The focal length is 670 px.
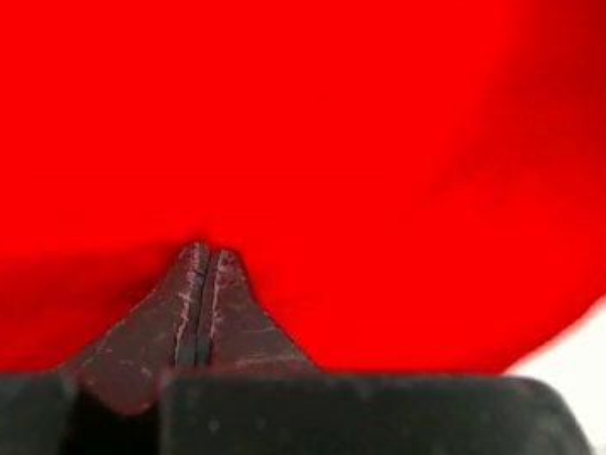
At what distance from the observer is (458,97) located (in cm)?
16.5

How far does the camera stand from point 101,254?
13.7 cm

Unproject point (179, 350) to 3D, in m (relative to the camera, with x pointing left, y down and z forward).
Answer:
(0.016, 0.016, 0.088)

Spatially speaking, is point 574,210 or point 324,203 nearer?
point 324,203

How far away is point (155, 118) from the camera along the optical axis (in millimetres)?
144

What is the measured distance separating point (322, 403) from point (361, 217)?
0.409 ft

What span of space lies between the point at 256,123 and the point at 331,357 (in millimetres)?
55

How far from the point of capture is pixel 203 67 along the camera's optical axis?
0.148 m

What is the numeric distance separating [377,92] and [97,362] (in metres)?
0.102

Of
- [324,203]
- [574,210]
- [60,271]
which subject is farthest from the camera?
[574,210]

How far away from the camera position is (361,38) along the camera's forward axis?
0.159 meters

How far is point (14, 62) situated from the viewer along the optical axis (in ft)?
0.434

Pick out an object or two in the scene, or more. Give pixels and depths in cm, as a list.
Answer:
- cloth (249, 46): 15.1 cm

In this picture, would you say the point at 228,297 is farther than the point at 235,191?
No

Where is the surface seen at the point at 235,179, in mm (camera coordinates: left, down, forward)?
(15, -11, 150)

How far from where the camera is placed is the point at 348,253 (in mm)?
156

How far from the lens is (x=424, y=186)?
0.536 ft

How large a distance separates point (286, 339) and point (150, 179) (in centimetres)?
6.3
